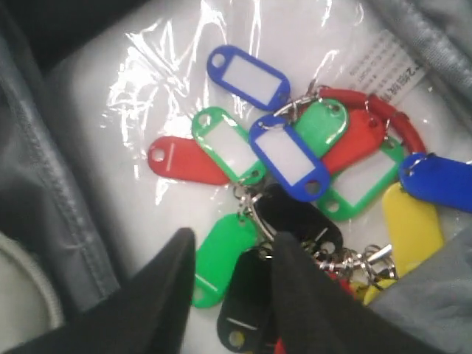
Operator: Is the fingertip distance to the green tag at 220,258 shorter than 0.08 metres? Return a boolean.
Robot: True
